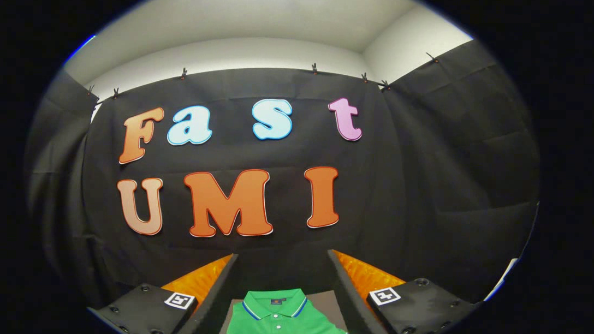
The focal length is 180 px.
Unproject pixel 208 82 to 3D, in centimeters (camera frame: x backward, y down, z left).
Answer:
(-83.5, -58.1, 49.0)

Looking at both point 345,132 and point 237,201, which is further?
point 345,132

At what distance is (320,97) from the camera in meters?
0.929

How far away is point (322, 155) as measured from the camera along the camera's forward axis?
838mm

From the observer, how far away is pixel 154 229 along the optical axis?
0.593 metres

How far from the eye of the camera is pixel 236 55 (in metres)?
1.212

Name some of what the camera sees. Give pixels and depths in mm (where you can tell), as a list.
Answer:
- pale wall (234, 53): 1218 mm
- white ceiling (278, 12)
- grey counter (324, 301): 389 mm
- small square black-and-white marker (179, 300)

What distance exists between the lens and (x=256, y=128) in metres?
0.808

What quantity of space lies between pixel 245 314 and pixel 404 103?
4.966ft

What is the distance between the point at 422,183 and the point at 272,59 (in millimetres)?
1569

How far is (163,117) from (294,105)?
71.6cm

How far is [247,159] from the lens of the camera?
0.756m

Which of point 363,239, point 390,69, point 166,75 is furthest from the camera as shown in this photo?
point 390,69

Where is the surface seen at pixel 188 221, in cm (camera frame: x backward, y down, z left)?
(-64.0, 26.6, 47.0)

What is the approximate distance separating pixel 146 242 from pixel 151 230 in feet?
0.330

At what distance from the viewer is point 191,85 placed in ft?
2.666

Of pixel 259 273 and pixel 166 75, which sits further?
pixel 166 75

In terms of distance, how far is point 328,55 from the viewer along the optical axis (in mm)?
1553
